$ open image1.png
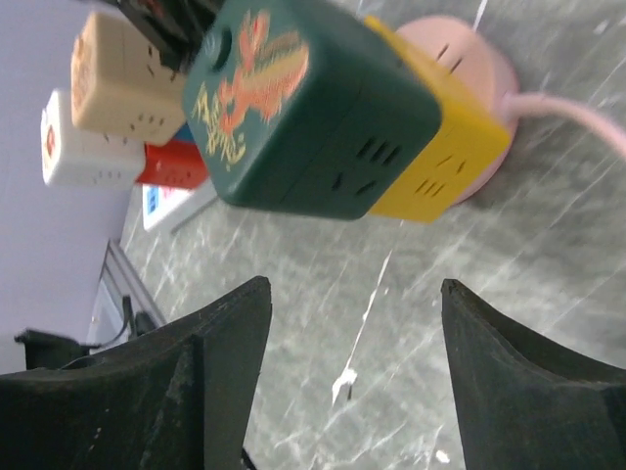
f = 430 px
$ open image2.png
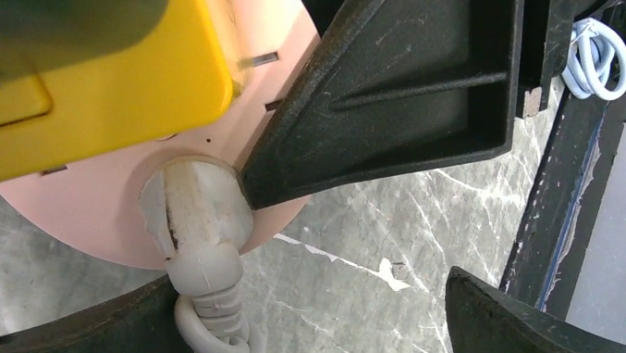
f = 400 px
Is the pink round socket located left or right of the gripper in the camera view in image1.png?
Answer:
right
